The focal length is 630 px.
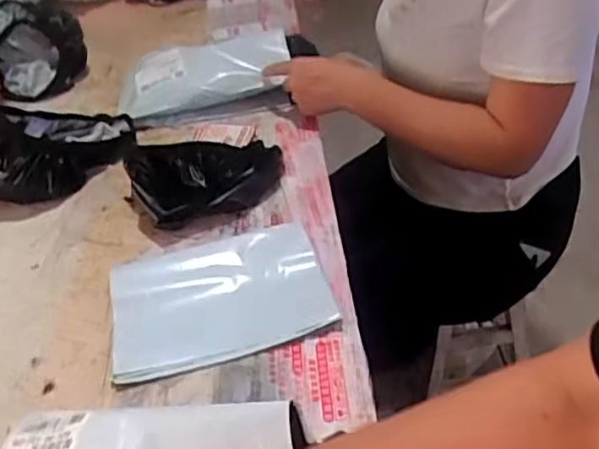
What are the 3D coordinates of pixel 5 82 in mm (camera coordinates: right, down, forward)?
(-480, -233, 1034)

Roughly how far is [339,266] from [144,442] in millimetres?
283

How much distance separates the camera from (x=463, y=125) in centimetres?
72.8

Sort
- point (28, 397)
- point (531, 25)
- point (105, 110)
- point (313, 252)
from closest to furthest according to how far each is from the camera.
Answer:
point (28, 397)
point (313, 252)
point (531, 25)
point (105, 110)

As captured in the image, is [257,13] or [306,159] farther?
[257,13]

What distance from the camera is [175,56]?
2.949ft

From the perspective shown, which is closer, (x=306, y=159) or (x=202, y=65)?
(x=306, y=159)

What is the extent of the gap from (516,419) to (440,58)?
582mm

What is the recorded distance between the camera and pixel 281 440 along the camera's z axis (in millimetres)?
351

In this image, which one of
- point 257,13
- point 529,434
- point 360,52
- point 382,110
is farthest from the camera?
point 360,52

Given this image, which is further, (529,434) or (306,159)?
(306,159)

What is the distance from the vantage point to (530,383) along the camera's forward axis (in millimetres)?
363

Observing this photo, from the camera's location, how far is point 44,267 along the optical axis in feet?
2.19

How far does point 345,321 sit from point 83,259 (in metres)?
0.29

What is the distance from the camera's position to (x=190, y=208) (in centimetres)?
68.6

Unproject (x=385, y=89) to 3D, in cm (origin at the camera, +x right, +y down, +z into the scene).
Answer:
(10.0, -15.7, 73.3)

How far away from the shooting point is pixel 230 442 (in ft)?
1.17

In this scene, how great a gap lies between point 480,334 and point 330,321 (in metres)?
0.66

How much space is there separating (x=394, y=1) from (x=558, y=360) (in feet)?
1.88

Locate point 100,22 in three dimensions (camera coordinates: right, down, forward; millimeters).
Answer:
(-335, -341, 1066)

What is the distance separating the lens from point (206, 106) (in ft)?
2.92

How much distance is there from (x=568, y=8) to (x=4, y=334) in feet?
2.17

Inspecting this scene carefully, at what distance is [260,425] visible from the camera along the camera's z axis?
35.8 centimetres
